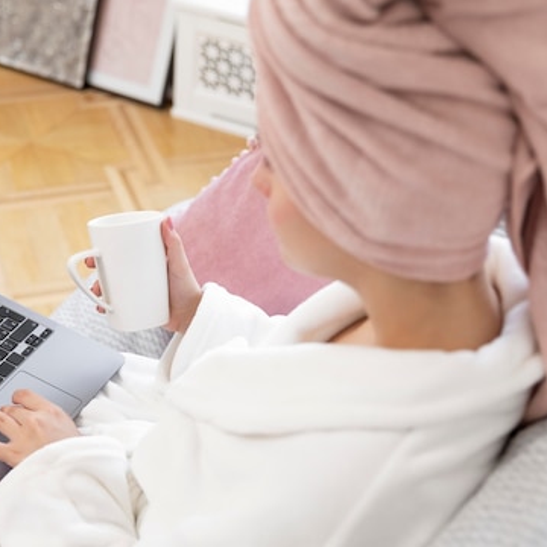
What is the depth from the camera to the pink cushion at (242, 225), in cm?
173.9
